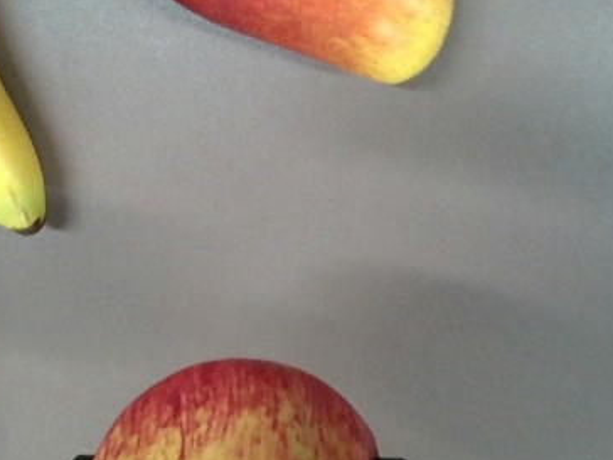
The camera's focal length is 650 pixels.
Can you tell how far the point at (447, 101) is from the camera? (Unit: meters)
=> roughly 0.255 m
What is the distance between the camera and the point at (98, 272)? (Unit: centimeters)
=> roughly 28.0 cm
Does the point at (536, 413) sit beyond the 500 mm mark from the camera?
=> no
